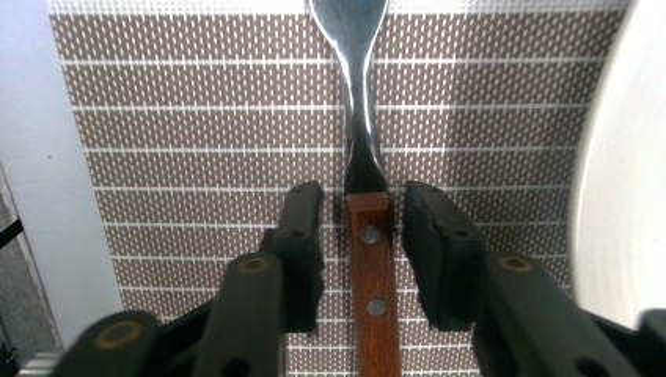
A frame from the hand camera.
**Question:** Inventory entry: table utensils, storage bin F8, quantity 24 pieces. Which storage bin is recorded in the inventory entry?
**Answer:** Bin F8.

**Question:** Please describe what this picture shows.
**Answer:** A black two-fingered gripper is positioned around a metal utensil with a brown handle, which lies on a brown and white woven-patterned mat beside a rounded white object.

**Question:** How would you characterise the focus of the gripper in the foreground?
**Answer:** The nearer parts of the gripper appear somewhat blurred.

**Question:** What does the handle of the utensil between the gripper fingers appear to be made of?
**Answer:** It appears to be made of wood.

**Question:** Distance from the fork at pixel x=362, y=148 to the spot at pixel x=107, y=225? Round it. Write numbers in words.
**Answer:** Nine centimetres

